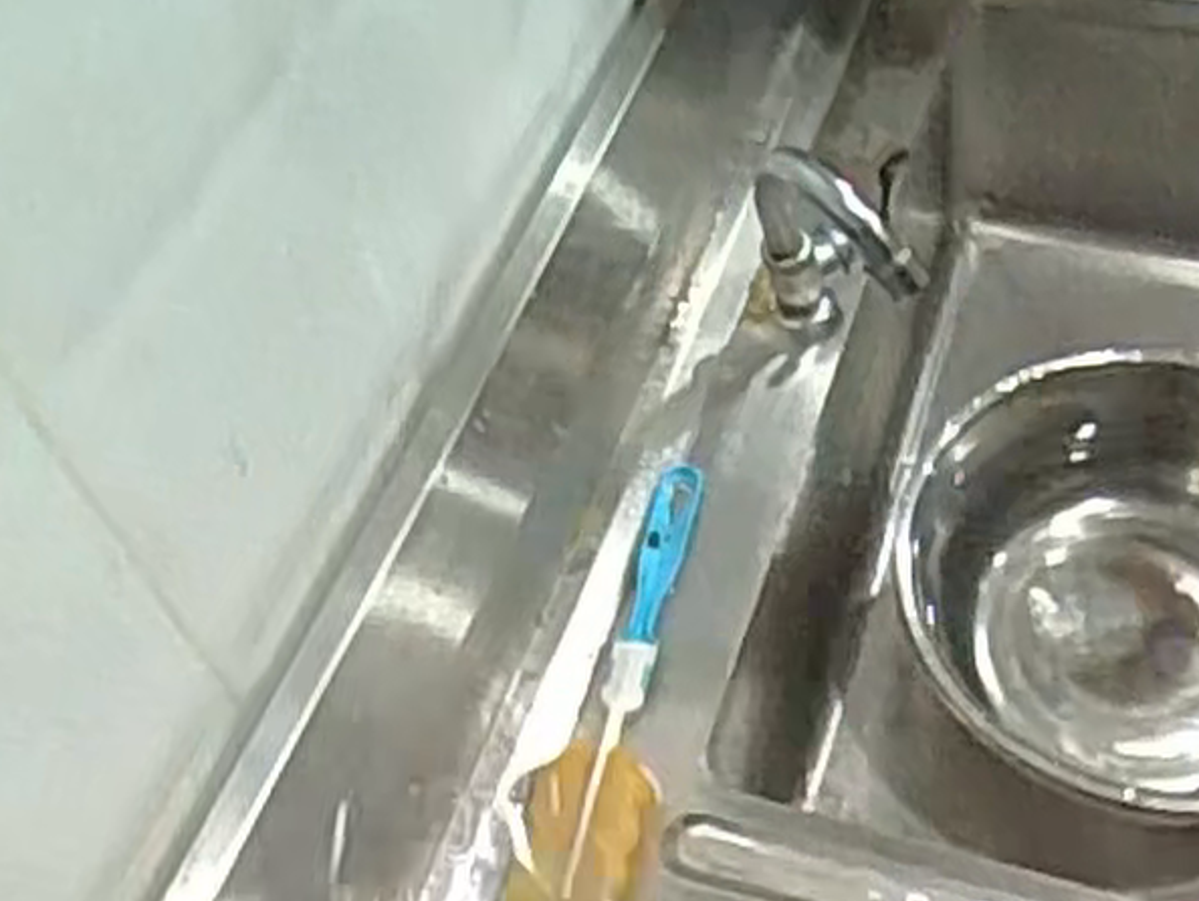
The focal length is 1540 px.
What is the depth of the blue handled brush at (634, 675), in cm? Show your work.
Edges: (686, 463), (561, 895)
True span across the line of sight ≈ 19.1 cm
Span in pixels = √((686 - 561)² + (895 - 463)²) = 450 px
Depth = focal length · true span / span in pixels = 1540 · 19.1 / 450 = 65.4 cm
